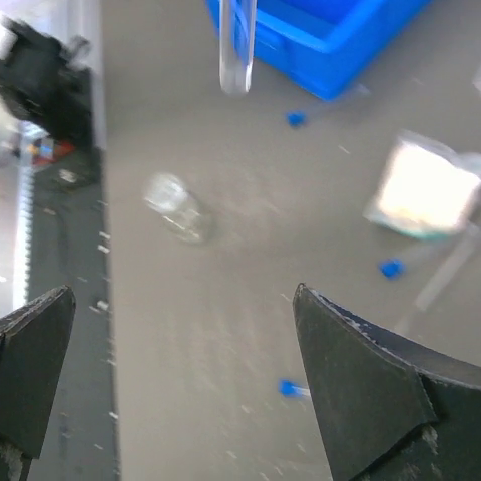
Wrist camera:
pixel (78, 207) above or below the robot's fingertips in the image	above
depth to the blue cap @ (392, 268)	13.9 inches
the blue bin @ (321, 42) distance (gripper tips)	12.8 inches
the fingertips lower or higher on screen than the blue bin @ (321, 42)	lower
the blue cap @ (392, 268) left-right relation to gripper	right
